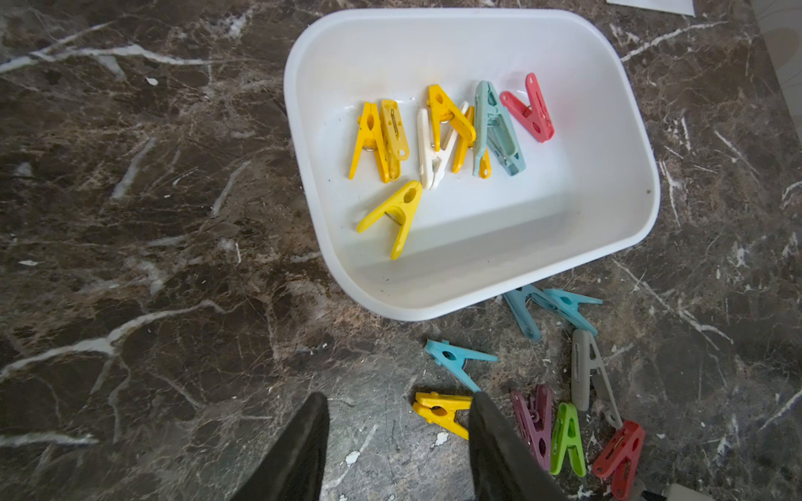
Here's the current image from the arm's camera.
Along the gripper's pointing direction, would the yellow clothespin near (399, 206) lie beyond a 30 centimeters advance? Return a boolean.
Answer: false
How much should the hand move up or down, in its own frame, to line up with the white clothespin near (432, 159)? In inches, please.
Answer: Move 1.9 inches up.
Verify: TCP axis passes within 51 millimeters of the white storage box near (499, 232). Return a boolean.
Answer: false
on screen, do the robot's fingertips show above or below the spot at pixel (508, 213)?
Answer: In the image, the robot's fingertips are below the spot at pixel (508, 213).
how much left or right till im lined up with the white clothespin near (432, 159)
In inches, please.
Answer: Looks like 1.1 inches to the right.
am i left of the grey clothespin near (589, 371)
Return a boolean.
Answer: true
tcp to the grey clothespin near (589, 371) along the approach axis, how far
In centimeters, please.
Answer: 9.8 centimeters more.
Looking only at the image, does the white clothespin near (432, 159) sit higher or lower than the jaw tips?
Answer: The white clothespin near (432, 159) is higher in the image.
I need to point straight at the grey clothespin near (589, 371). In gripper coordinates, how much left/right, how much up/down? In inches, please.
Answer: The gripper should go 6.1 inches to the right and 3.7 inches down.
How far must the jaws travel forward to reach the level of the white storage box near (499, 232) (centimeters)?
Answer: About 15.3 centimeters along the axis.
